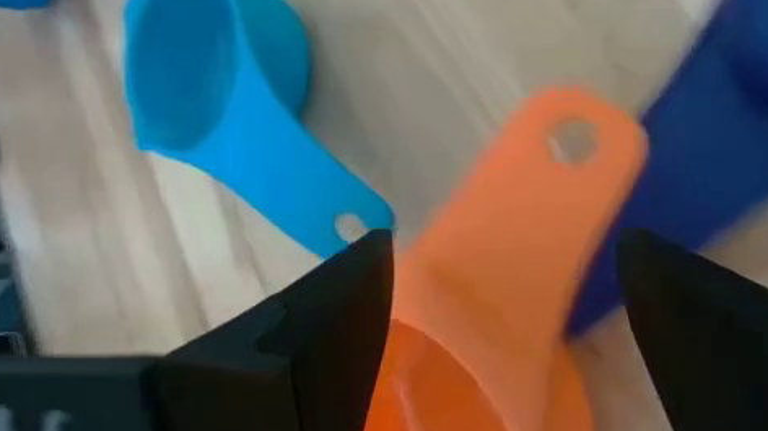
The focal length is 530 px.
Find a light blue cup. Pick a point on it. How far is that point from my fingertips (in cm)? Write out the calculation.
Where the fingertips would meet: pixel (504, 250), depth: about 10.9 cm
Light blue cup: pixel (217, 47), depth: about 22.0 cm
Ahead = object depth - fingertip depth = 22.0 - 10.9 = 11.1 cm
Right of the fingertips: about -10.9 cm
Down from the fingertips: about -6.6 cm
Total distance = sqrt(ahead^2 + right^2 + down^2) = sqrt(11.1^2 + (-10.9)^2 + (-6.6)^2) = 16.9 cm
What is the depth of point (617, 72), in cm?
14.2
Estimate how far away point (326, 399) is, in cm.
6.7
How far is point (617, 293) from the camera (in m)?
0.138
